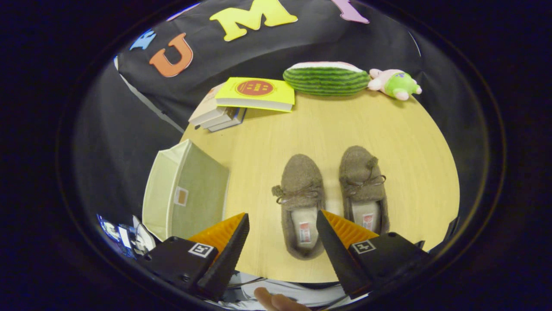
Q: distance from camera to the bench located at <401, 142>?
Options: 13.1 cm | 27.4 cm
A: 27.4 cm
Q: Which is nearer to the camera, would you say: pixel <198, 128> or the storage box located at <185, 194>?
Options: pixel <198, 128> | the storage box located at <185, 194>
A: the storage box located at <185, 194>
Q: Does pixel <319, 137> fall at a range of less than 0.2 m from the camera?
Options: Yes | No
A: No
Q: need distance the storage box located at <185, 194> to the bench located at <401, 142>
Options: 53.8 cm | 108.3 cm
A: 53.8 cm
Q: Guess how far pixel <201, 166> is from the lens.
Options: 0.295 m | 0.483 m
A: 0.295 m
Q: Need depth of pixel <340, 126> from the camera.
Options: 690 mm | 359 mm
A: 359 mm
